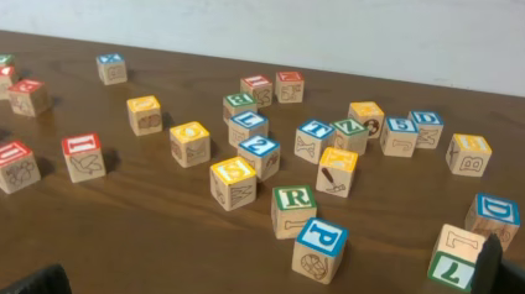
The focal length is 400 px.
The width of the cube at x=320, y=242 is 0.033 meters.
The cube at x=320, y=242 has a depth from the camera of 0.277 meters.
